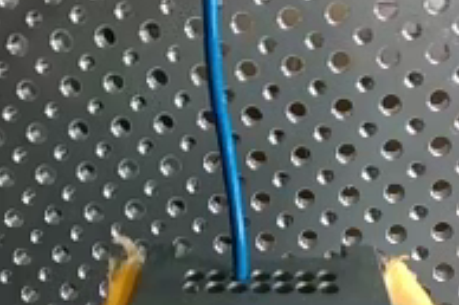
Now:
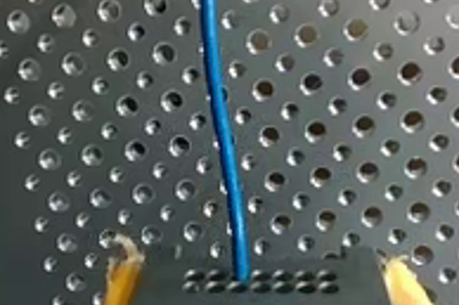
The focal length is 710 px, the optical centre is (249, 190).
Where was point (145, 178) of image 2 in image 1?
[94, 197]
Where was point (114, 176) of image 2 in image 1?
[65, 194]
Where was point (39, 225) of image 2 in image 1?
out of view
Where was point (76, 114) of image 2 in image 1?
[29, 137]
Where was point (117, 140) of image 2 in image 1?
[67, 162]
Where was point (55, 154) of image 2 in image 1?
[9, 174]
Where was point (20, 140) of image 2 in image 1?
out of view
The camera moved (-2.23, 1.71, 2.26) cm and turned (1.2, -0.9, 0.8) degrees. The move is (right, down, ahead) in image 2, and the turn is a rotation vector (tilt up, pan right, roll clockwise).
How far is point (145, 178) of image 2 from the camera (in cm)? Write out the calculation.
Same point in image 1: (94, 197)
Lens distortion: small
Corrected for the turn = (94, 197) rotated by (-1.2, 0.9, -0.8) degrees = (106, 214)
Shift in x = 106 - 145 = -39 px
Pixels from centre = 106 - 249 = -143 px
Depth = (focal length × move right - pixels from centre × move ahead) / shift = (710 × (-2.23) - (-143) × 2.26) / (-39) = (-1583.3 - (-323.18)) / (-39) = -1260.12 / (-39) = 32.3 cm
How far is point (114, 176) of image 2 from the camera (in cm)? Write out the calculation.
Same point in image 1: (65, 194)
Lens distortion: small
Corrected for the turn = (65, 194) rotated by (-1.2, 0.9, -0.8) degrees = (77, 211)
Shift in x = 77 - 114 = -37 px
Pixels from centre = 77 - 249 = -172 px
Depth = (focal length × move right - pixels from centre × move ahead) / shift = (710 × (-2.23) - (-172) × 2.26) / (-37) = (-1583.3 - (-388.72)) / (-37) = -1194.58 / (-37) = 32.3 cm
